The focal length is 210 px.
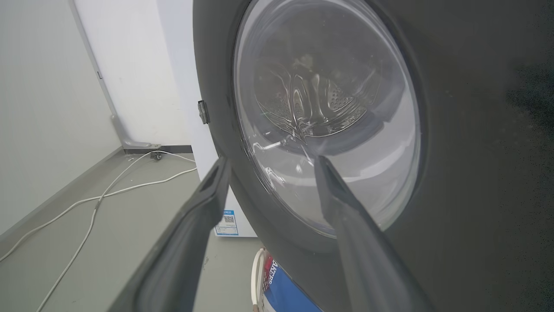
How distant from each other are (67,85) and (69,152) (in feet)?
0.957

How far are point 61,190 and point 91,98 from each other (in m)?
0.443

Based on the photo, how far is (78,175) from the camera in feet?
3.071

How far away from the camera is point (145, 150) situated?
47.15 inches

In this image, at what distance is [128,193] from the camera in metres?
0.947

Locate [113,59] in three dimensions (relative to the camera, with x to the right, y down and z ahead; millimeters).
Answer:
(-779, -431, 987)

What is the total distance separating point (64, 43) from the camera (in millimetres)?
845

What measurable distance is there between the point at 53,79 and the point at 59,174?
1.269 feet

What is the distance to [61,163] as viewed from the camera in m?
0.852

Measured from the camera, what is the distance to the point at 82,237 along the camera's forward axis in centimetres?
73.1

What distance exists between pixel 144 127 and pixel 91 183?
14.75 inches

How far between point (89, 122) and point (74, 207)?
395mm

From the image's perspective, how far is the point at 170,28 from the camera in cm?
38.3

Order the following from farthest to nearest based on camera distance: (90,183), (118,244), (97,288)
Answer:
(90,183), (118,244), (97,288)

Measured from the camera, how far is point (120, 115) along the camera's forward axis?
3.720ft

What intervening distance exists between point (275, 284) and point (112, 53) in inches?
46.92

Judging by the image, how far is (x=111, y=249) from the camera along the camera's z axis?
2.255 ft

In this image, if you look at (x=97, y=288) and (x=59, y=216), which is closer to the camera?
(x=97, y=288)

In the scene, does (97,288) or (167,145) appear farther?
(167,145)

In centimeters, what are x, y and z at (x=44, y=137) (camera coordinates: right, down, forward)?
(-90.4, -4.5, 78.3)

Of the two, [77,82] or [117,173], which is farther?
[117,173]

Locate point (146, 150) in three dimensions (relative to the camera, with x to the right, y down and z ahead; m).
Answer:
(-0.739, 0.006, 1.196)

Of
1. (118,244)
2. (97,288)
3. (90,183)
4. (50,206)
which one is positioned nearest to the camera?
(97,288)
